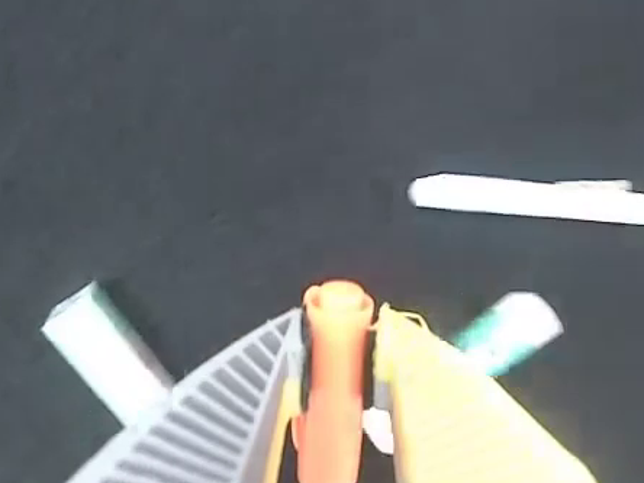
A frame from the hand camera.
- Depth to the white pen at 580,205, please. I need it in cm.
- 27.4 cm
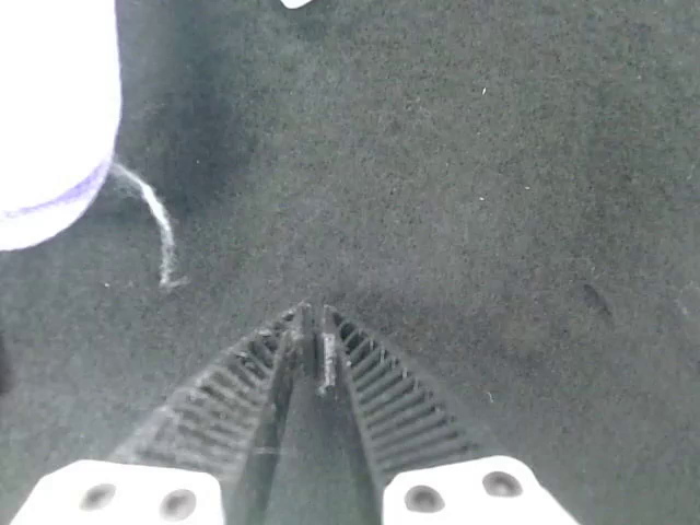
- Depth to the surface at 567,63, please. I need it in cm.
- 16.7 cm
